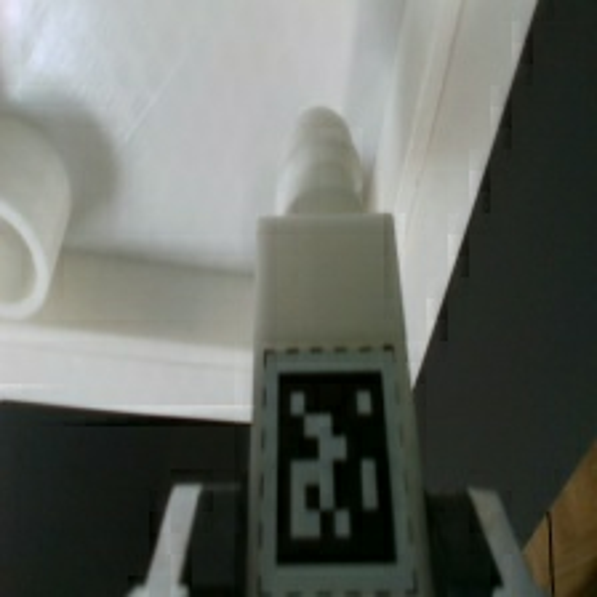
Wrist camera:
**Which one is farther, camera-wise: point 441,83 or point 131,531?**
point 131,531

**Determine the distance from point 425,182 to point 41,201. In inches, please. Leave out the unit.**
5.2

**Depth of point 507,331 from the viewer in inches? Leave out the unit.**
8.5

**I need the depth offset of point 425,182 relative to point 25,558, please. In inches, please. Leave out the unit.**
-5.8

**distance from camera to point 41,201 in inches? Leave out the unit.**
5.8

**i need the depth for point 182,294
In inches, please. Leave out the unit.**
7.0

